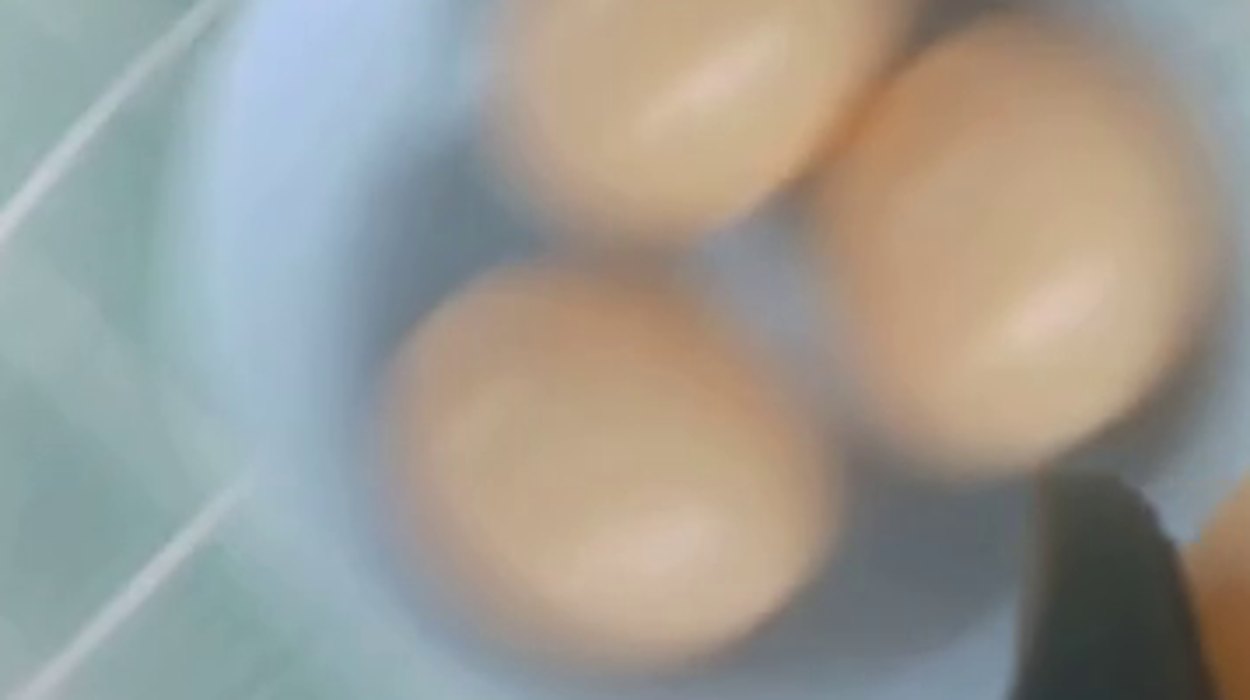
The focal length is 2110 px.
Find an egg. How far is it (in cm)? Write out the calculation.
Location: (610, 470)
Opposite edges: (438, 310), (757, 629)
Size in the image = sqrt((757 - 438)**2 + (629 - 310)**2) = 451 px
Actual size ~ 5.2 cm
Distance from the camera = focal length * actual size / size in the image = 2110 * 5.2 / 451 = 24.3 cm
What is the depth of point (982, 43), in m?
0.237
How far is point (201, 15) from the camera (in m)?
0.280
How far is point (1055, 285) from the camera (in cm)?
23.1
